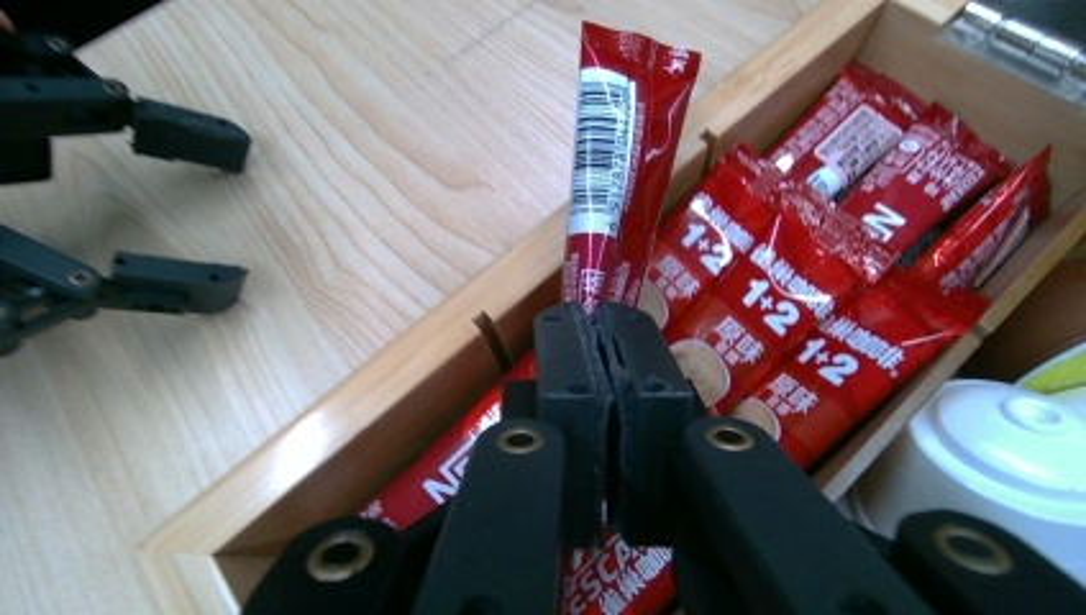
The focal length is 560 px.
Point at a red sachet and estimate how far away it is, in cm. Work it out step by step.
Pixel: (639, 73)
Opposite edges: (574, 166), (668, 174)
Span in pixels = sqrt((668 - 574)^2 + (174 - 166)^2) = 94 px
Physical span ≈ 1.8 cm
Distance from the camera = focal length * physical span / span in pixels = 560 * 1.8 / 94 = 10.7 cm
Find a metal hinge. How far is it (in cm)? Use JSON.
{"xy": [997, 32], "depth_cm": 13.8}
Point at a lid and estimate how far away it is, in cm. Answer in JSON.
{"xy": [997, 431], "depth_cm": 10.1}
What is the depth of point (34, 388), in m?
0.208
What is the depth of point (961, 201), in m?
0.144
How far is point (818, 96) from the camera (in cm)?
16.1
